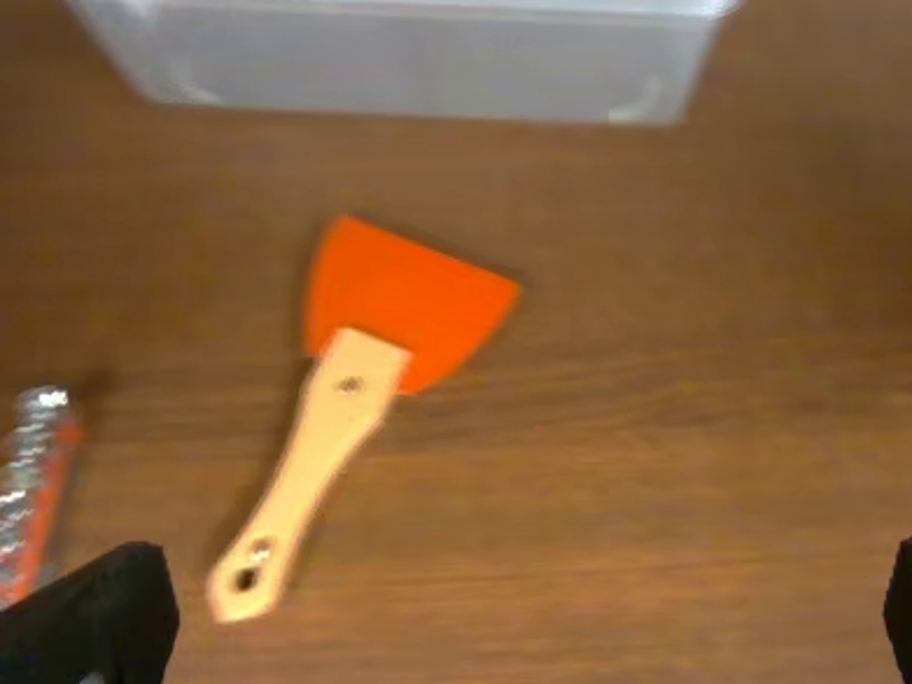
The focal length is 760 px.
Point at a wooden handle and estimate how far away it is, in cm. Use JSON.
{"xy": [351, 391], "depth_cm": 33.2}
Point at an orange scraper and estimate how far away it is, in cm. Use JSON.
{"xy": [407, 306], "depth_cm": 35.2}
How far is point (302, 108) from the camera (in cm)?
41.3
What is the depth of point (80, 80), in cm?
42.1
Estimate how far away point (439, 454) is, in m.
0.337
